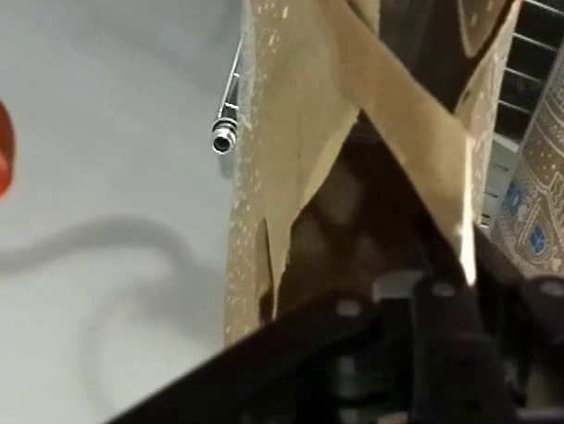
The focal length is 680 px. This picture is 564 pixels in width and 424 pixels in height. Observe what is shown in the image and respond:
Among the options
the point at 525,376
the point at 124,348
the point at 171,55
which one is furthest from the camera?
the point at 171,55

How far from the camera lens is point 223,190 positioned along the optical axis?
805mm

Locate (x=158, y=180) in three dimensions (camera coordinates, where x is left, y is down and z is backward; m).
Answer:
(0.132, -0.034, -0.745)

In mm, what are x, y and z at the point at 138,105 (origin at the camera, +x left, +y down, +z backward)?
(177, -132, -856)

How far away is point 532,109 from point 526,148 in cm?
4.4

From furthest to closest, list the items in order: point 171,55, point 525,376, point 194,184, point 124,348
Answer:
1. point 171,55
2. point 194,184
3. point 124,348
4. point 525,376

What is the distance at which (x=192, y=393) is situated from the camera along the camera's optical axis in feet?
0.330

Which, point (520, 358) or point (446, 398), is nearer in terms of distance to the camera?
point (446, 398)

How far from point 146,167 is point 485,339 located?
67.7 centimetres

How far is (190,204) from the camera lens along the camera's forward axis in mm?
743

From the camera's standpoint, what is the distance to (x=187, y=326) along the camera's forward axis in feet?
1.951

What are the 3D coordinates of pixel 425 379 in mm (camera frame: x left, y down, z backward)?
(-20, 23, -95)

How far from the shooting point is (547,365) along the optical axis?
0.117m

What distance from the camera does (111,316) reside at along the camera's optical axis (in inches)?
21.82

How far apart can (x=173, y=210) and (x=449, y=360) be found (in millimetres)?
637

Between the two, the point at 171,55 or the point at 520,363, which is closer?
the point at 520,363

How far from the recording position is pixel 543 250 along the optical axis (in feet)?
1.777

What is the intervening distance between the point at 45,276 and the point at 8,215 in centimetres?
7.2

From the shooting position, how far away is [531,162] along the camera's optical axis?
0.579 metres

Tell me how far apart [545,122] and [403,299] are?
49.3cm

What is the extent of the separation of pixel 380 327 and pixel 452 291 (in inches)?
0.68

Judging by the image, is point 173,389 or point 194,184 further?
point 194,184

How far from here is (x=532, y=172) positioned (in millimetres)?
573
